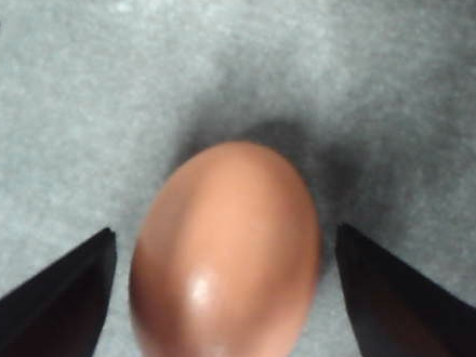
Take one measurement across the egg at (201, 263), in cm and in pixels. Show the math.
Physical size ~ 4.2 cm
Endpoints: (131, 263), (318, 263)
Size in the image = 318 - 131 = 187 px
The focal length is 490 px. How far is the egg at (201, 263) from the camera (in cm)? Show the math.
Distance from the camera = focal length * physical size / size in the image = 490 * 4.2 / 187 = 11.0 cm
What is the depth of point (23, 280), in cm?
14.8
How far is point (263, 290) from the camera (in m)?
0.100
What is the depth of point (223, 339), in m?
0.098
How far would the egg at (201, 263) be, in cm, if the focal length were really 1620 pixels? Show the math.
Distance from the camera = focal length * physical size / size in the image = 1620 * 4.2 / 187 = 36.4 cm
